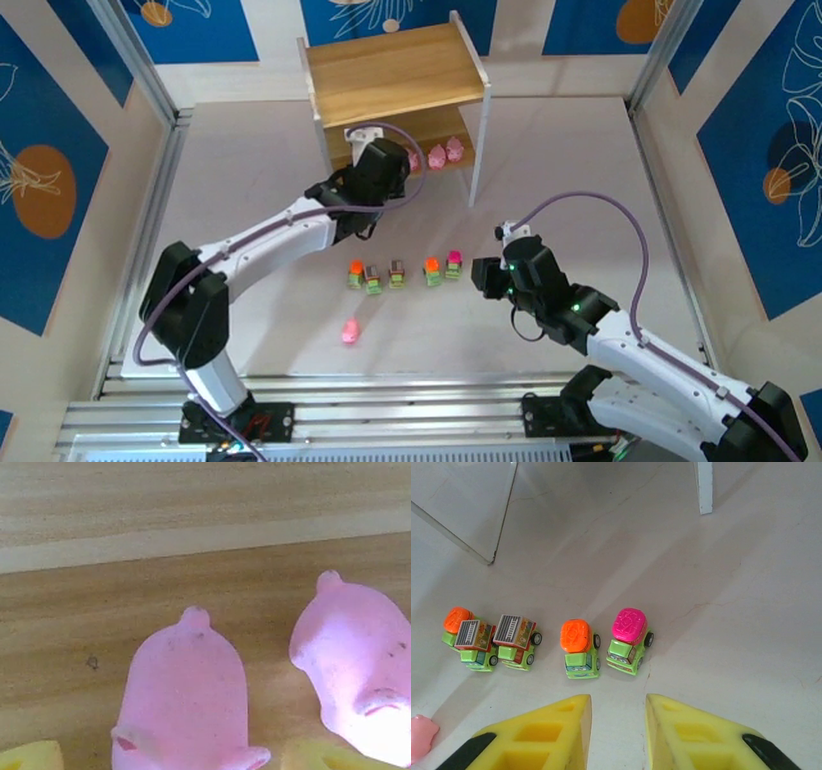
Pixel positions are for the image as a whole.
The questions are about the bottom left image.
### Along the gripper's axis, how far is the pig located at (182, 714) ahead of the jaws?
1.4 cm

